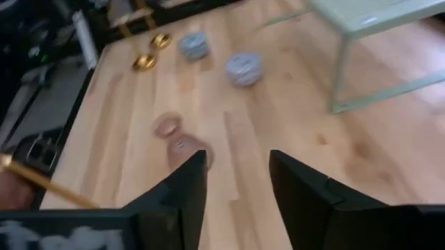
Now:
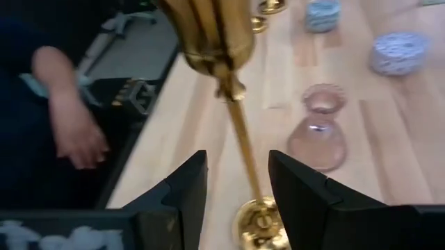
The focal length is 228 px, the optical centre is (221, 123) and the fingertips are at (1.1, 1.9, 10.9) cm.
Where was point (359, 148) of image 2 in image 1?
[222, 153]
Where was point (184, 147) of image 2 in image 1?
[88, 188]
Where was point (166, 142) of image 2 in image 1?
[71, 188]
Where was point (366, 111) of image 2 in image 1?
[227, 120]
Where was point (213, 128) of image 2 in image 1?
[111, 166]
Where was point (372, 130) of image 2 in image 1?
[231, 136]
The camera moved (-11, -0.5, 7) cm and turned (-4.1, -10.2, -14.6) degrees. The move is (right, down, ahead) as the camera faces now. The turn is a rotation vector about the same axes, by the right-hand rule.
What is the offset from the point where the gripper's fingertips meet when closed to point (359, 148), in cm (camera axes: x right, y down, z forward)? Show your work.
Match in image 1: (222, 153)
Lens distortion: small
Corrected for the turn = (222, 153) rotated by (4.1, 10.2, 14.6) degrees = (257, 141)
Shift in x = 257 − 359 = -102 px
Pixels from centre = 257 − 221 = 36 px
Depth = (focal length × move right − pixels from centre × move ahead) ÷ shift = (228 × (-11) − 36 × 7) ÷ (-102) = (-2508 − 252) ÷ (-102) = -2760 ÷ (-102) = 27.1 cm
Right of the camera = (x − centre x) × depth ÷ focal length = (359 − 221) × 27.1 ÷ 228 = 16.4 cm
Down from the camera = (y − centre y) × depth ÷ focal length = (148 − 123) × 27.1 ÷ 228 = 3.0 cm
From the fingertips = (right, down, depth) − fingertips = (16.4, 3.0, 27.1) − (1.1, 1.9, 10.9) = (15.3, 1.1, 16.2) cm
Between the fingers? no
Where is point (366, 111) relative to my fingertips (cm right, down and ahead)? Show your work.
Match in image 1: (227, 120)
Lens distortion: small
Corrected for the turn = (227, 120) rotated by (4.1, 10.2, 14.6) degrees = (271, 110)
Shift in x = 271 − 366 = -95 px
Pixels from centre = 271 − 221 = 50 px
Depth = (focal length × move right − pixels from centre × move ahead) ÷ shift = (228 × (-11) − 50 × 7) ÷ (-95) = (-2508 − 350) ÷ (-95) = -2858 ÷ (-95) = 30.1 cm
Right of the camera ≈ 19.3 cm
Down from the camera ≈ -1.7 cm
From the fingertips = (right, down, depth) − fingertips = (19.3, -1.7, 30.1) − (1.1, 1.9, 10.9) = (18.2, -3.6, 19.2) cm
Between the fingers? no
